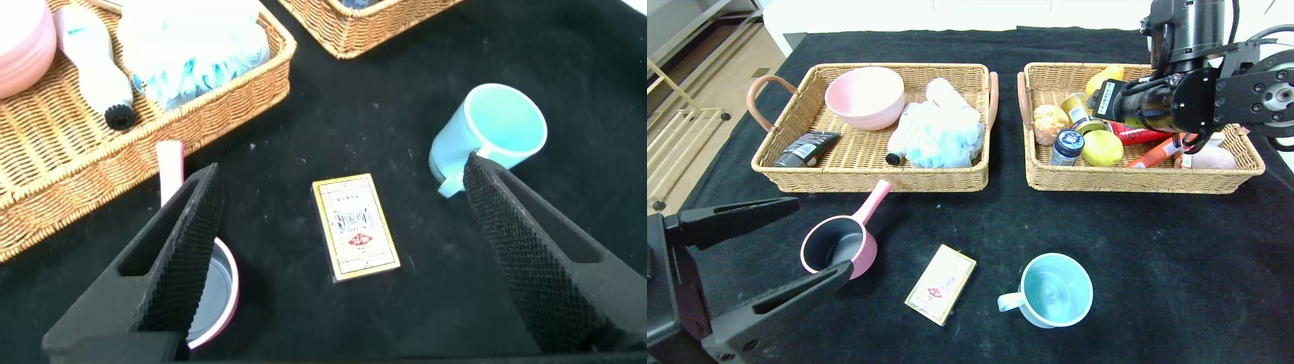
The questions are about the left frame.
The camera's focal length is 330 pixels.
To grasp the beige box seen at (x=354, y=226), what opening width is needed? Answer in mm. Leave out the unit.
63
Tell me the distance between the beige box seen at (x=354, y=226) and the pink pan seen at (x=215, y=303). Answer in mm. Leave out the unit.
141
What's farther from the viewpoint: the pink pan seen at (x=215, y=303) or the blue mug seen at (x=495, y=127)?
blue mug
